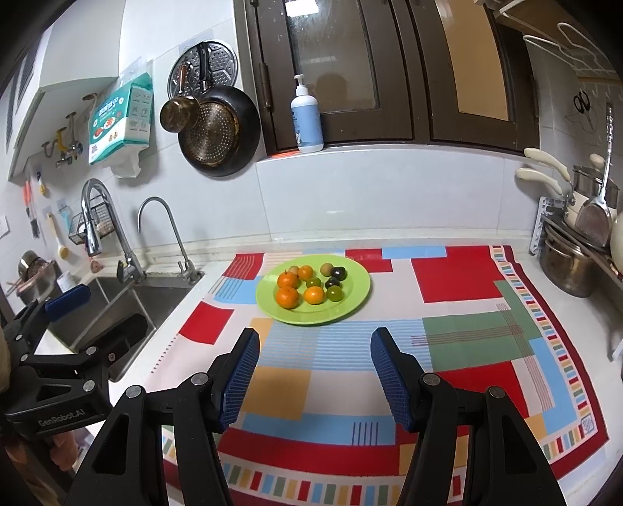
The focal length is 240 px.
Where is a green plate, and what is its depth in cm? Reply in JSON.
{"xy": [355, 287], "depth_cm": 43.9}
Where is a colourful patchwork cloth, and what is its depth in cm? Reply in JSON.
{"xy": [314, 434], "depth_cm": 22.7}
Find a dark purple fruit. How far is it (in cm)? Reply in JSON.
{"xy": [338, 273], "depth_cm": 46.9}
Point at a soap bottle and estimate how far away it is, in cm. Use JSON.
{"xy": [306, 115], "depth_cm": 43.3}
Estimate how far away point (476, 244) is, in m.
0.488
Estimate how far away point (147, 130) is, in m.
0.444
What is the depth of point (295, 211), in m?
0.554
